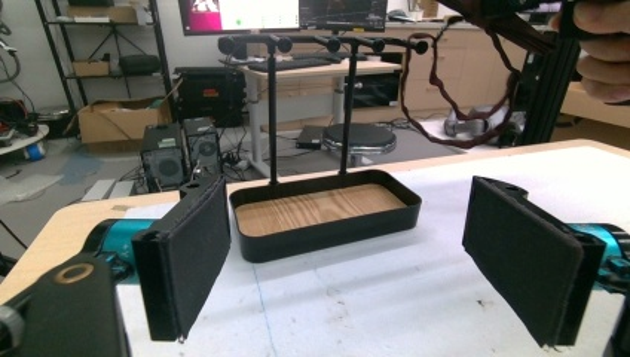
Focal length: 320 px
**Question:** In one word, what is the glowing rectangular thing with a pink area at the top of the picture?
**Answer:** Monitor

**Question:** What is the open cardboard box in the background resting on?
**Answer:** The open cardboard box is resting on the floor.

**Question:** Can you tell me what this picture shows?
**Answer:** A robot gripper's two black jaws are open in front of a black stand with a wood-bottomed tray on a white work surface, with a cluttered workshop behind it.

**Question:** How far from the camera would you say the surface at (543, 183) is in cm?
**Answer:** Around 46.8 centimetres

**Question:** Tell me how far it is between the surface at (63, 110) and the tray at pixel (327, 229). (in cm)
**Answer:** Around 311.8 centimetres

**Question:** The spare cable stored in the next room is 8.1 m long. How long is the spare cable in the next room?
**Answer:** 8.1 m

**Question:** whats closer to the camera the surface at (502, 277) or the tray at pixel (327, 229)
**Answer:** The surface at (502, 277)

